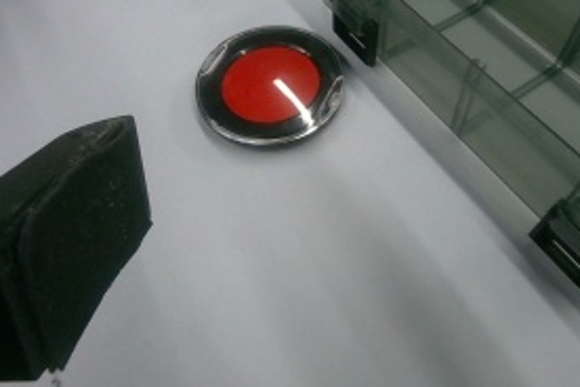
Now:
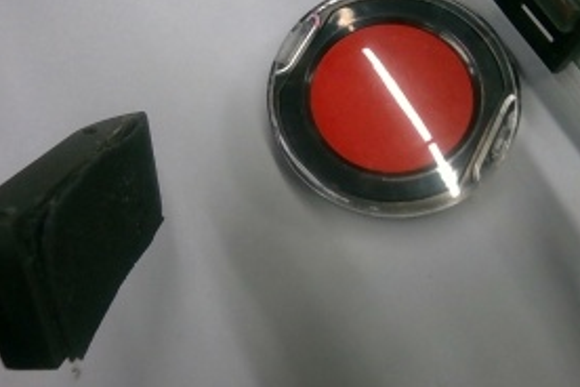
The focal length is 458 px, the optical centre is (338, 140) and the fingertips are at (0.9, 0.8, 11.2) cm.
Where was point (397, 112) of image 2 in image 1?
[275, 91]
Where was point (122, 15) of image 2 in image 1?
[108, 57]
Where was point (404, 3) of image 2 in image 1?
[278, 34]
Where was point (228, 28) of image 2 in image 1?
[172, 58]
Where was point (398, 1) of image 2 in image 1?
[274, 34]
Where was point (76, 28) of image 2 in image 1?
[78, 66]
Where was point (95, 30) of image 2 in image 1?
[90, 66]
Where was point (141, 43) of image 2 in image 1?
[119, 70]
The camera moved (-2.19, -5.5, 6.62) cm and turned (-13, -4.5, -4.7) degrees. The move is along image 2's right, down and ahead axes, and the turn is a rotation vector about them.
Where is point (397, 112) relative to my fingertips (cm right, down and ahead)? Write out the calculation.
In image 1: (275, 91)
Lens distortion: small
With the camera's turn undone = (275, 91) rotated by (13, 4.5, 4.7) degrees = (318, -22)
Parallax in y = -22 - 112 = -134 px
Pixels from centre = -22 - 140 = -162 px
Depth = (focal length * move down - pixels from centre * move ahead) / parallax = (458 * (-5.5) - (-162) * 6.62) / (-134) = (-2519 - (-1072.44)) / (-134) = -1446.56 / (-134) = 10.8 cm
Right of the camera = (x - centre x) * depth / focal length = (397 - 338) * 10.8 / 458 = 1.4 cm
Down from the camera = (y - centre y) * depth / focal length = (112 - 140) * 10.8 / 458 = -0.7 cm
Offset = (right, down, depth) - fingertips = (1.4, -0.7, 10.8) - (0.9, 0.8, 11.2) = (0.5, -1.5, -0.4) cm
If I closed now, would that point be between the fingertips? maybe
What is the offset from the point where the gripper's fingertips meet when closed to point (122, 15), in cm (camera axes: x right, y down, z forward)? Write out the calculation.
In image 1: (108, 57)
Lens distortion: small
With the camera's turn undone = (108, 57) rotated by (13, 4.5, 4.7) degrees = (149, -70)
Parallax in y = -70 - 15 = -85 px
Pixels from centre = -70 - 140 = -210 px
Depth = (focal length * move down - pixels from centre * move ahead) / parallax = (458 * (-5.5) - (-210) * 6.62) / (-85) = (-2519 - (-1390.2)) / (-85) = -1128.8 / (-85) = 13.3 cm
Right of the camera = (x - centre x) * depth / focal length = (122 - 338) * 13.3 / 458 = -6.3 cm
Down from the camera = (y - centre y) * depth / focal length = (15 - 140) * 13.3 / 458 = -3.6 cm
Offset = (right, down, depth) - fingertips = (-6.3, -3.6, 13.3) - (0.9, 0.8, 11.2) = (-7.2, -4.4, 2.1) cm
If I closed now, would that point be between the fingertips? no
